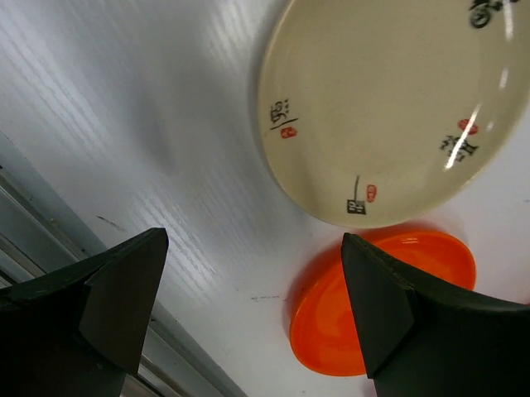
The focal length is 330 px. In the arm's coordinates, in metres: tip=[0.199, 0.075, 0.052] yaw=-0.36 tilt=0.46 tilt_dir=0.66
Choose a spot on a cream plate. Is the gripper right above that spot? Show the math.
Cream plate: pixel (391, 99)
Where the gripper would land: (236, 196)
Error right in the image ≈ 0.084 m
Error up in the image ≈ 0.053 m
Image right, in the arm's axes = (cos(yaw), sin(yaw)) = (cos(-0.36), sin(-0.36)) = (0.936, -0.352)
Image up, in the arm's axes = (-sin(yaw), cos(yaw)) = (0.352, 0.936)
Move = error right · image right + error up · image up = 0.084 · (0.936, -0.352) + 0.053 · (0.352, 0.936) = (0.097, 0.020) m
Target = tip + move = (0.199, 0.075) + (0.097, 0.020) = (0.296, 0.095) m
Length of the move = √(0.097² + 0.020²) = 0.099 m
Lined up (within 0.02 m)? 0.099 ≥ 0.02, so no
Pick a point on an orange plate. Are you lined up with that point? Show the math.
Orange plate: pixel (325, 341)
Where the gripper would land: (236, 196)
Error right in the image ≈ 0.065 m
Error up in the image ≈ -0.134 m
Image right, in the arm's axes = (cos(yaw), sin(yaw)) = (cos(-0.36), sin(-0.36)) = (0.936, -0.352)
Image up, in the arm's axes = (-sin(yaw), cos(yaw)) = (0.352, 0.936)
Move = error right · image right + error up · image up = 0.065 · (0.936, -0.352) + (-0.134) · (0.352, 0.936) = (0.014, -0.148) m
Target = tip + move = (0.199, 0.075) + (0.014, -0.148) = (0.213, -0.073) m
Length of the move = √(0.014² + (-0.148)²) = 0.149 m
Lined up (within 0.02 m)? 0.149 ≥ 0.02, so no
